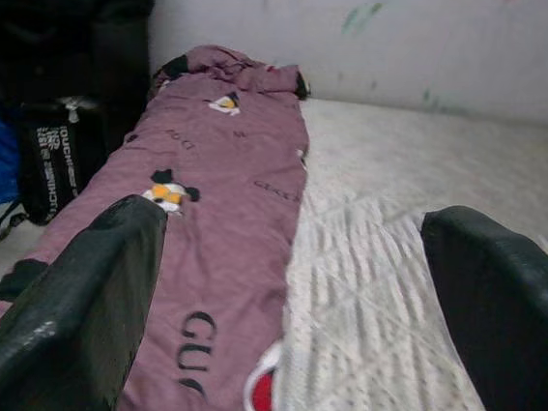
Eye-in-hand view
Is the black bag located at column 56, row 161 less than 500 mm from the camera? (yes/no)

no

How far from the camera would you say the surface at column 338, row 214 is? Answer in a sentence.

The z-distance from the camera to the surface at column 338, row 214 is 801 mm.

Is the surface at column 29, row 223 in excess of 2100 mm from the lens? (yes/no)

no

What is the depth value of the surface at column 245, row 279? Answer in a sentence.

The z-distance from the camera to the surface at column 245, row 279 is 579 mm.

Which of the surface at column 293, row 272 and the surface at column 298, row 377 is the camera farther from? Answer in a sentence.

Of the surface at column 293, row 272 and the surface at column 298, row 377, the one with the larger depth is the surface at column 293, row 272.

Is the surface at column 95, row 56 further away from the camera than the surface at column 66, row 163? (yes/no)

no

